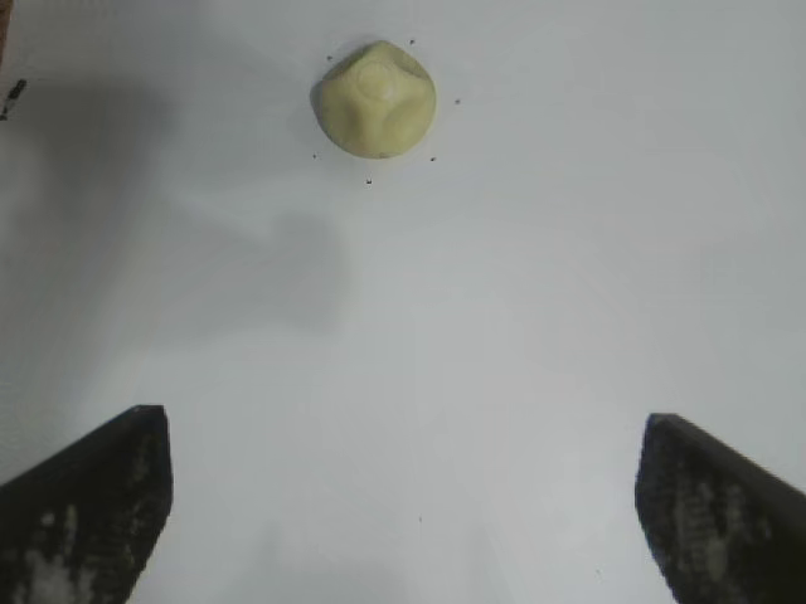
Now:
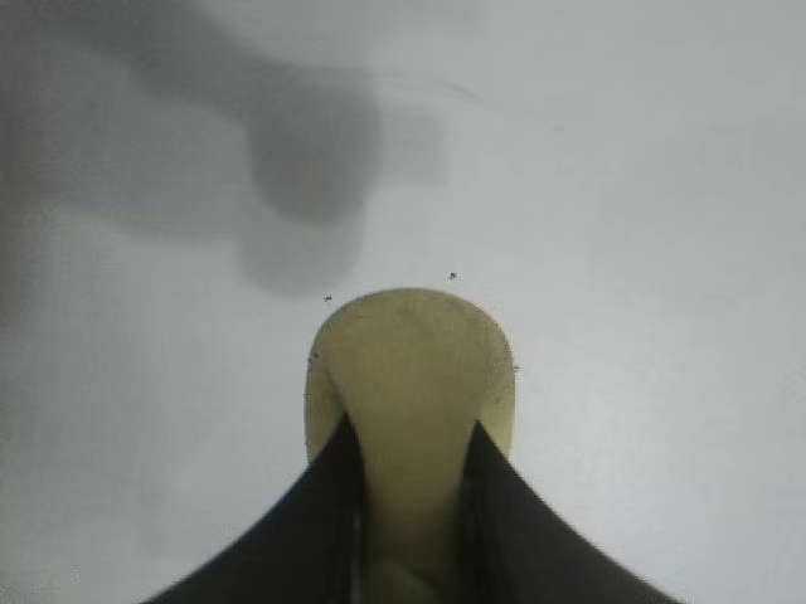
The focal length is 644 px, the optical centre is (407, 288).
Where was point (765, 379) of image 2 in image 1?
[630, 110]
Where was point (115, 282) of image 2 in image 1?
[172, 46]
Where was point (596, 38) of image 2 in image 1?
out of view
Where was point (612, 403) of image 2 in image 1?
[522, 128]
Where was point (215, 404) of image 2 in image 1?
[238, 131]
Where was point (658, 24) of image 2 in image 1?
out of view
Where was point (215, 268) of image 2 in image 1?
[241, 37]
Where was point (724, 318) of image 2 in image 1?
[596, 67]
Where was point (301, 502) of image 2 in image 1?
on the gripper
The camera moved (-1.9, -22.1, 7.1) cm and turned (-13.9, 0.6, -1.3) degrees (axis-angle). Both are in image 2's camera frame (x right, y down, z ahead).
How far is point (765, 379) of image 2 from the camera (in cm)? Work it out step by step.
Match in image 1: (630, 110)
Lens distortion: small
With the camera's turn undone = (630, 110) rotated by (13.9, -0.6, 1.3) degrees = (652, -67)
Shift in y = -67 - 379 = -446 px
Pixels from centre = -67 - 288 = -355 px
Depth = (focal length * move down - pixels from centre * move ahead) / shift = (644 * (-22.1) - (-355) * 7.1) / (-446) = (-14232.4 - (-2520.5)) / (-446) = -11711.9 / (-446) = 26.3 cm
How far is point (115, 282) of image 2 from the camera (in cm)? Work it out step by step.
Match in image 1: (172, 46)
Lens distortion: small
With the camera's turn undone = (172, 46) rotated by (13.9, -0.6, 1.3) degrees = (140, -163)
Shift in y = -163 - 282 = -445 px
Pixels from centre = -163 - 288 = -451 px
Depth = (focal length * move down - pixels from centre * move ahead) / shift = (644 * (-22.1) - (-451) * 7.1) / (-445) = (-14232.4 - (-3202.1)) / (-445) = -11030.3 / (-445) = 24.8 cm
